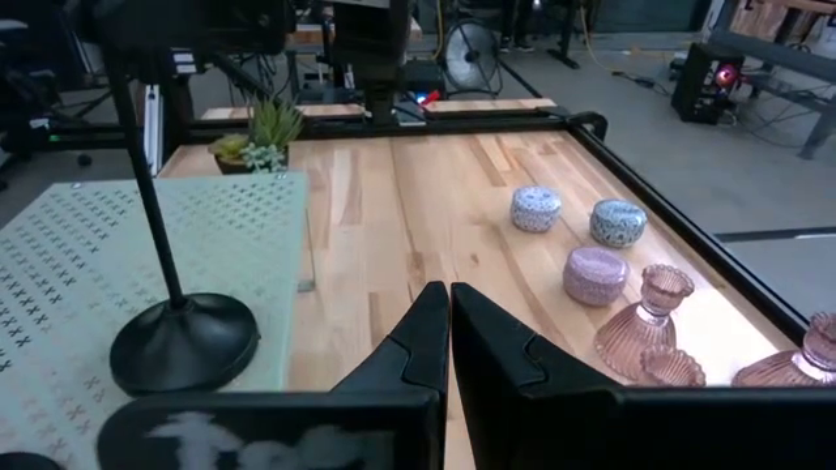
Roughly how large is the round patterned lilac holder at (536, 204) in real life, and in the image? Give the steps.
Real size ≈ 5.9 cm
Edges: (511, 209), (559, 209)
Size in the image = 559 − 511 = 48 px
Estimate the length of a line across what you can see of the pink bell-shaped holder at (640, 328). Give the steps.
Real size ≈ 10.0 cm
Edges: (614, 368), (684, 274)
Size in the image = √((684 − 614)² + (368 − 274)²) = 117 px
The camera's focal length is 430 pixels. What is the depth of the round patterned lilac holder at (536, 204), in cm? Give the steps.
Depth = focal length × real size / size in the image = 430 × 5.9 / 48 = 52.9 cm
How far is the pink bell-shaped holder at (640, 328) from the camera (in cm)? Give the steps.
Depth = focal length × real size / size in the image = 430 × 10.0 / 117 = 36.8 cm
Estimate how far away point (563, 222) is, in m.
0.570
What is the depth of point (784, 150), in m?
2.705
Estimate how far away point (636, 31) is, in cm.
490.6
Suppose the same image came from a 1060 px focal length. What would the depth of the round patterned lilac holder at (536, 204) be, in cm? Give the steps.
Depth = focal length × real size / size in the image = 1060 × 5.9 / 48 = 130.3 cm
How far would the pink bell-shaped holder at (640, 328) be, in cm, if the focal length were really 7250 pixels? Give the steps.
Depth = focal length × real size / size in the image = 7250 × 10.0 / 117 = 619.7 cm
